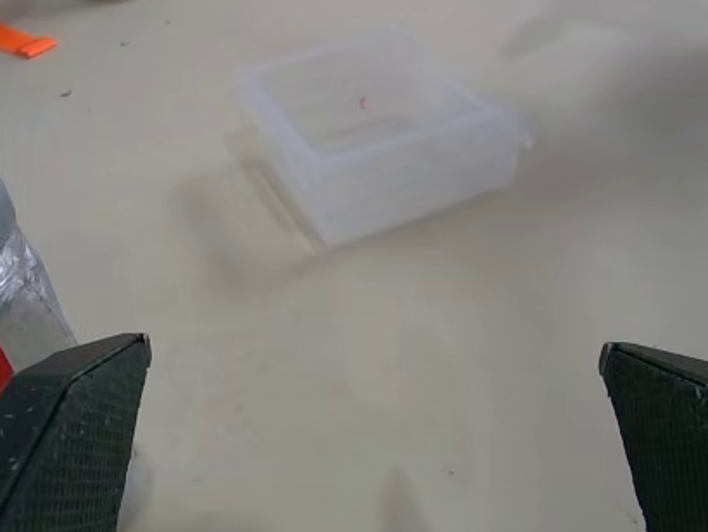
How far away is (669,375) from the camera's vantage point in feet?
0.274

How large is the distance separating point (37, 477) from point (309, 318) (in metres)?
0.177

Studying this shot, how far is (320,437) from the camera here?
198mm

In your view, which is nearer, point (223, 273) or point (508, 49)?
point (223, 273)

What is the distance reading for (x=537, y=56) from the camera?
36.9 centimetres

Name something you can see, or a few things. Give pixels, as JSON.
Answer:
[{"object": "box", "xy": [372, 132]}]

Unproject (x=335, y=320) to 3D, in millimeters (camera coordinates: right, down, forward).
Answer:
(-6, 19, 237)

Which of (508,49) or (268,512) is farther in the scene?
(508,49)

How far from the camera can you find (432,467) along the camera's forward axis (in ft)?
0.614

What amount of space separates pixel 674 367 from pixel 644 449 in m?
0.013

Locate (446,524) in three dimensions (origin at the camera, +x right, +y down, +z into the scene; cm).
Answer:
(2.4, 6.7, 17.3)

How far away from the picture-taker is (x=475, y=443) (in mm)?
192

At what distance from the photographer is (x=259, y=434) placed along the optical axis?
20.0cm

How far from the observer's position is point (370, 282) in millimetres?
250

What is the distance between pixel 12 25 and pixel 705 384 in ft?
1.823

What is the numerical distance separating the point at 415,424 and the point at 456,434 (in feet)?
0.041

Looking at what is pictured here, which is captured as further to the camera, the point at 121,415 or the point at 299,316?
the point at 299,316

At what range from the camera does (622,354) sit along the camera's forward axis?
0.096 meters
